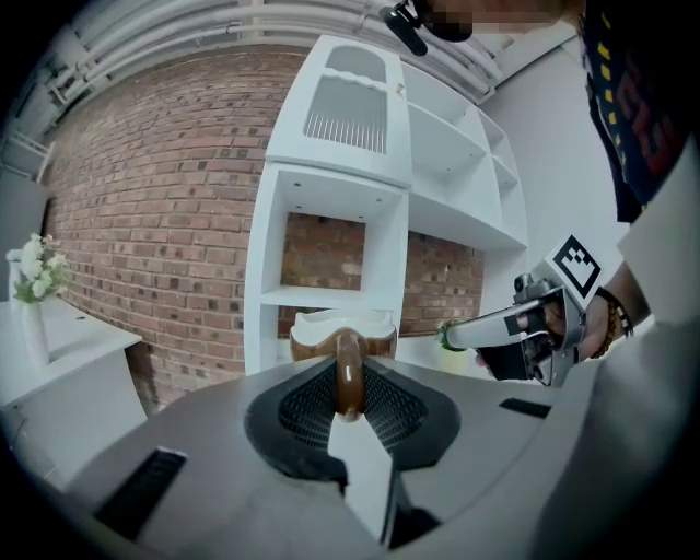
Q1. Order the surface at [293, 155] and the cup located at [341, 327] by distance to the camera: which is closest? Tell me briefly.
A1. Going with the cup located at [341, 327].

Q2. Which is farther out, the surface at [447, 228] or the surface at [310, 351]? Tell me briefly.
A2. The surface at [447, 228] is the farther one.

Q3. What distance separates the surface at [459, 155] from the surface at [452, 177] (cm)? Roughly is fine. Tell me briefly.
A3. About 12cm.

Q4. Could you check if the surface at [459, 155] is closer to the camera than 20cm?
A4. no

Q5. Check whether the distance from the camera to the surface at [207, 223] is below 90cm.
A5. yes

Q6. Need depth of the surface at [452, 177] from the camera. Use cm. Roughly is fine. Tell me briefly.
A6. The surface at [452, 177] sits about 60cm away.

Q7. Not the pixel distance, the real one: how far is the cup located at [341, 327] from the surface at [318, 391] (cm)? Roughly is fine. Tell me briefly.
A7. My estimate is 5cm.

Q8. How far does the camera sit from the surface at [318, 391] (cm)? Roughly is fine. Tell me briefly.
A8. About 8cm from the camera.

